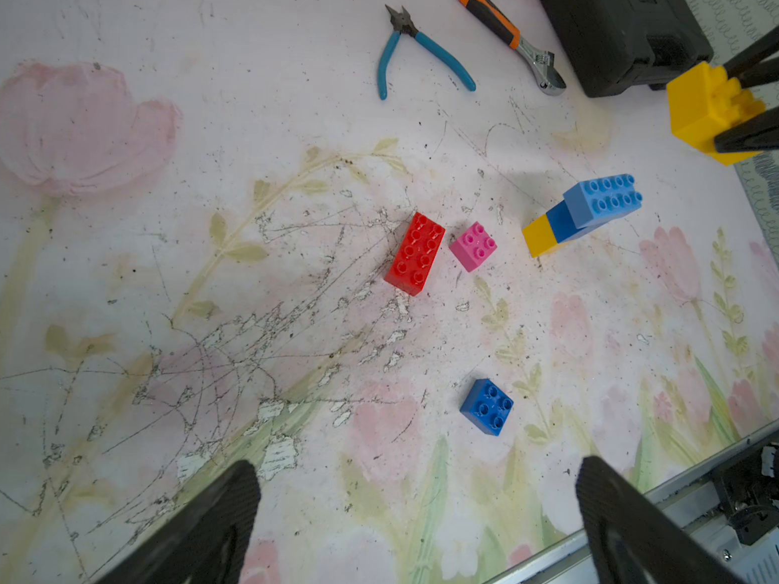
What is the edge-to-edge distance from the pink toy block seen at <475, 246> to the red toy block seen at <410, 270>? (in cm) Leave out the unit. 1.6
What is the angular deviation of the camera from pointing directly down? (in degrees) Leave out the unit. 22
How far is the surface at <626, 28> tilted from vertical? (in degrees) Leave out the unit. 89
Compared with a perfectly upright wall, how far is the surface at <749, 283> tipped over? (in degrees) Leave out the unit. 90
